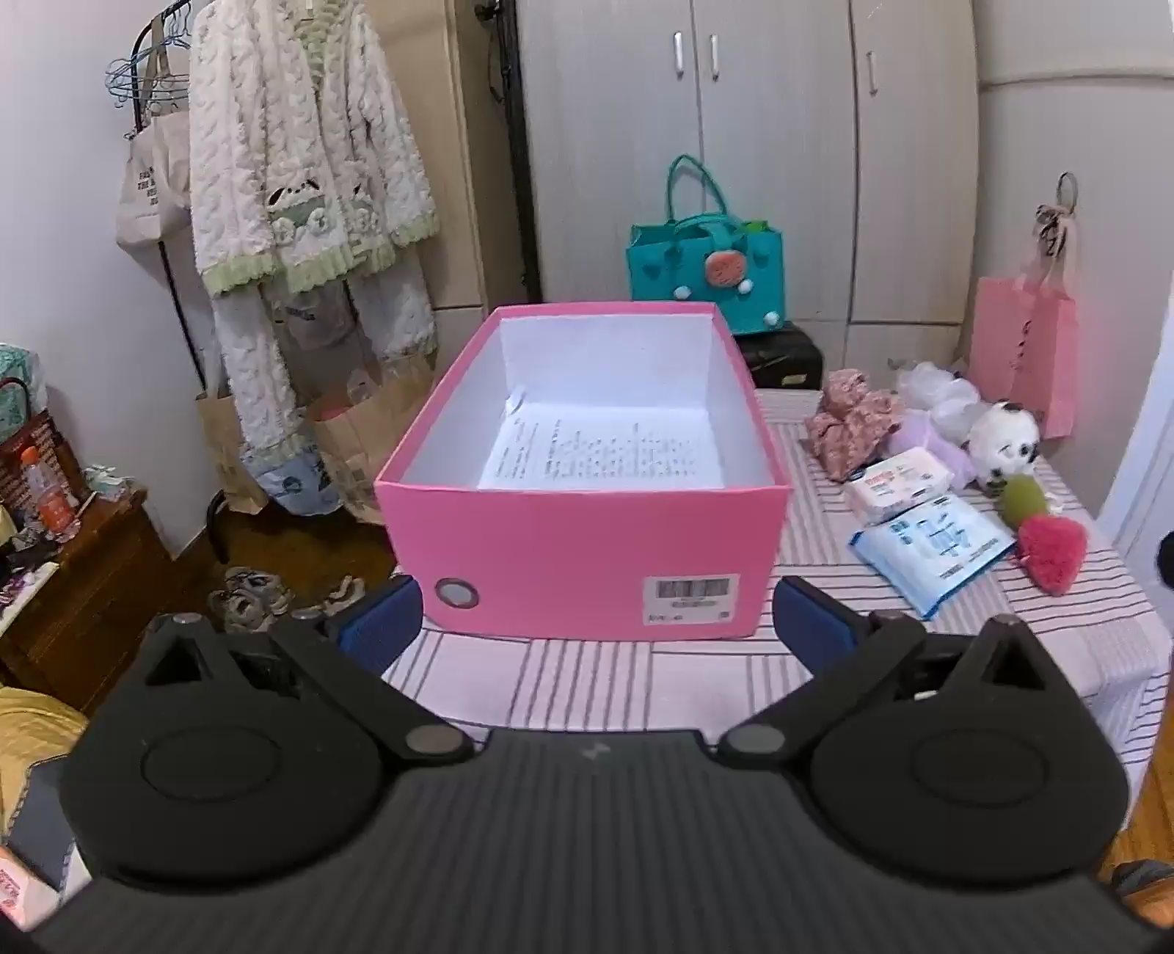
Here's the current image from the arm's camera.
If the green egg-shaped sponge were slid straight toward the teal handbag, would it move left or right across the image? Return JSON. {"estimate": "left"}
Someone named the side of the green egg-shaped sponge that the teal handbag is on and got it wrong. Which side did they name, right or left? Return JSON. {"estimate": "right"}
A robot must accept the correct claim about distance to the camera. Which does it accept: the green egg-shaped sponge is nearer or the teal handbag is nearer? Return JSON. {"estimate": "the green egg-shaped sponge is nearer"}
If the fuzzy red pom-pom swapped spots with whatever lies at the centre of the frame, would the fuzzy red pom-pom head right or left? Return JSON. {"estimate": "left"}
